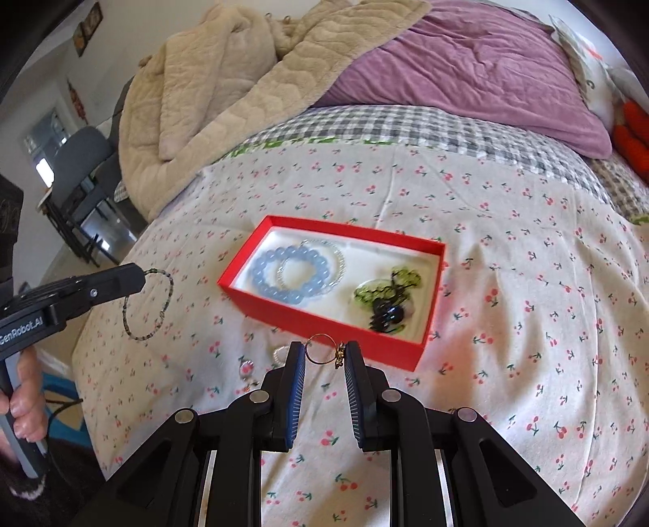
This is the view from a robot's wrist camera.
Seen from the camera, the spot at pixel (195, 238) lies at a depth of 352 mm.
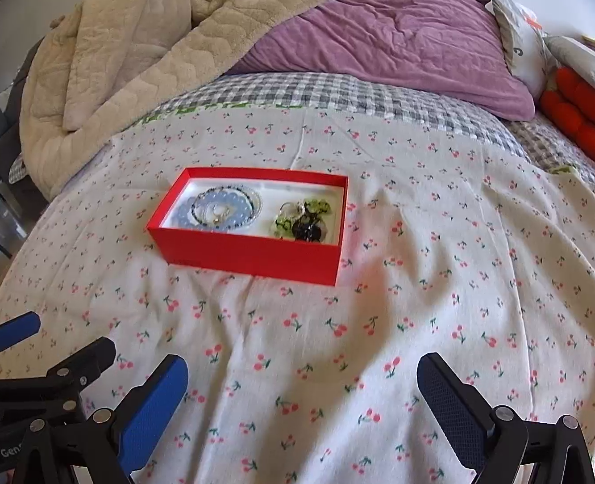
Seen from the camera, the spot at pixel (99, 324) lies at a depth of 219 mm.
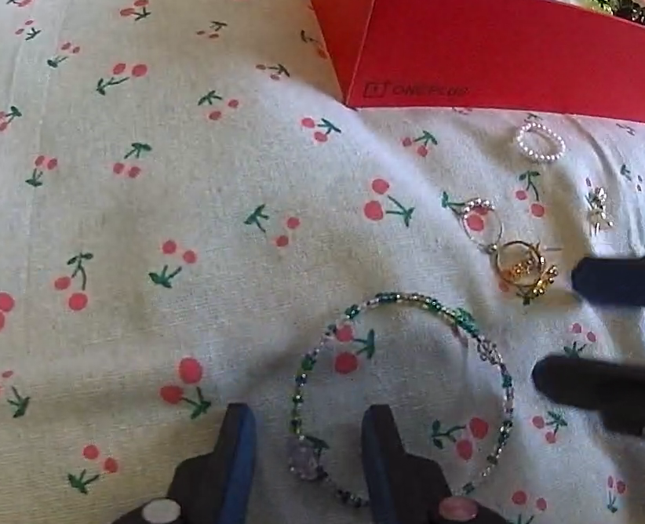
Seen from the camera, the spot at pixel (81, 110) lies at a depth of 146 mm.
